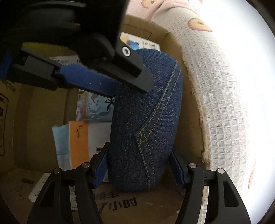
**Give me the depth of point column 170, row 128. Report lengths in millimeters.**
I'd estimate 89mm.

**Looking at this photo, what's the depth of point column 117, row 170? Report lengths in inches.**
Roughly 3.5in from the viewpoint.

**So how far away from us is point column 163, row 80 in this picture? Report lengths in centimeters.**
Close to 8.3cm.

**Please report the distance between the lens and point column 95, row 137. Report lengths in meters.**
It's roughly 0.135m from the lens.

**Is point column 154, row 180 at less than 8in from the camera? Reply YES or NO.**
YES

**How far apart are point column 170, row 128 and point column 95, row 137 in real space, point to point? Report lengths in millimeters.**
My estimate is 100mm.

